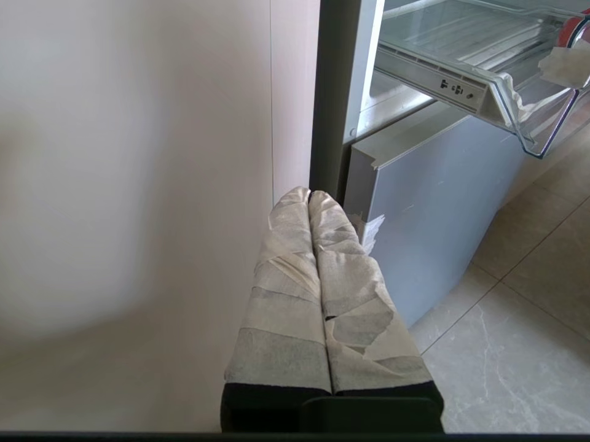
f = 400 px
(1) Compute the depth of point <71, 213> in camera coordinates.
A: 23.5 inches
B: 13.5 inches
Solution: B
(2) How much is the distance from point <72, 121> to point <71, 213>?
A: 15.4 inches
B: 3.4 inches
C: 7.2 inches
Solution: B
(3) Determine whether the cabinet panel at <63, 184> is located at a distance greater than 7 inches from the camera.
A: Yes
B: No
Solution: A
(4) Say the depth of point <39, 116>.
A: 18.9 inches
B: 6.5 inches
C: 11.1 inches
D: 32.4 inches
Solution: C
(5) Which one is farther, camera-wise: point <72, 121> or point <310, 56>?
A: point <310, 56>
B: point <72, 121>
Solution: A
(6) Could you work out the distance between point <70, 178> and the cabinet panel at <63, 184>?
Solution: 0.3 inches
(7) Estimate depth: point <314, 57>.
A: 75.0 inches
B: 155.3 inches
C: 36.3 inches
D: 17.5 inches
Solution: D
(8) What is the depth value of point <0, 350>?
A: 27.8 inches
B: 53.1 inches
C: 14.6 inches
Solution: C
